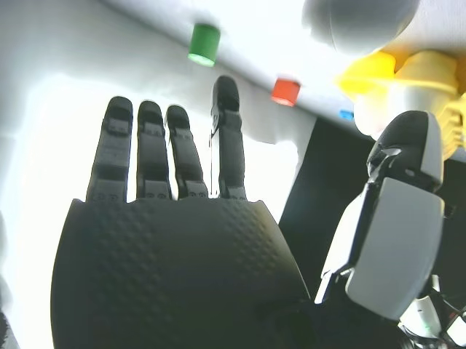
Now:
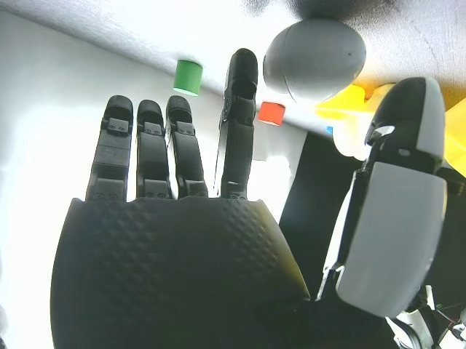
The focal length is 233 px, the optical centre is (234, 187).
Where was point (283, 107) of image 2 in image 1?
[298, 85]
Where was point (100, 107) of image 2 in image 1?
[108, 75]
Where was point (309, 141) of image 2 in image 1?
[319, 127]
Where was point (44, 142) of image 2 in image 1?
[50, 108]
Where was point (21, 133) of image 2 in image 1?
[25, 96]
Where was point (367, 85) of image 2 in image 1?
[399, 53]
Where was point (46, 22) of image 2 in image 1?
out of view
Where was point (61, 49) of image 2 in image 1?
[70, 8]
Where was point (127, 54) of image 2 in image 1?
[139, 17]
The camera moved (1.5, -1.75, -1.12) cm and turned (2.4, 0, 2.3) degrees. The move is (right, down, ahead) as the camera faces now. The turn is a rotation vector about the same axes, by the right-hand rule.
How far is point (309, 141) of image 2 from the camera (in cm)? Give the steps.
Same point in image 1: (319, 127)
Lens distortion: small
Without the rotation = (319, 127) rotated by (-2.4, 0, -2.3) degrees = (316, 134)
Disparity in x = 316 - 309 = 7 px, too small to triangulate
Depth by eye ≈ 68.8 cm
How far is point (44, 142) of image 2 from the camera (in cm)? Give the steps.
Same point in image 1: (50, 108)
Lens distortion: too large to triangulate
Depth by eye ≈ 27.2 cm
